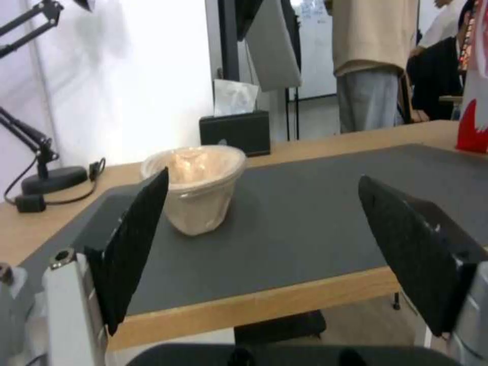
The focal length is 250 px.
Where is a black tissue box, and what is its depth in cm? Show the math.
Pixel: (244, 131)
Opposite edges: (200, 138), (269, 132)
Size in the image = sqrt((269 - 200)**2 + (138 - 132)**2) = 69 px
Physical size ~ 19.5 cm
Distance from the camera = focal length * physical size / size in the image = 250 * 19.5 / 69 = 70.7 cm
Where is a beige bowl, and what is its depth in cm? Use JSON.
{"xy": [202, 183], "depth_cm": 28.1}
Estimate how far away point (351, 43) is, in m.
1.176
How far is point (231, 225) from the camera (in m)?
0.360
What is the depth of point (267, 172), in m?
0.558
